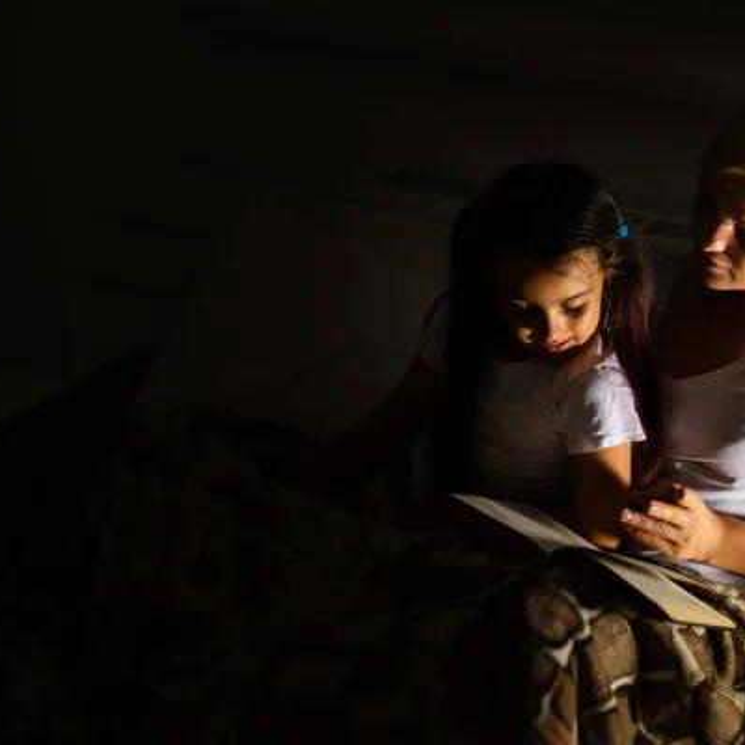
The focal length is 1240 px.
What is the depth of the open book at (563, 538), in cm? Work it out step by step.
Edges: (473, 495), (729, 628)
Real size ~ 27.3 cm
Size in pixels = sqrt((729 - 473)**2 + (628 - 495)**2) = 288 px
Depth = focal length * real size / size in pixels = 1240 * 27.3 / 288 = 117.5 cm
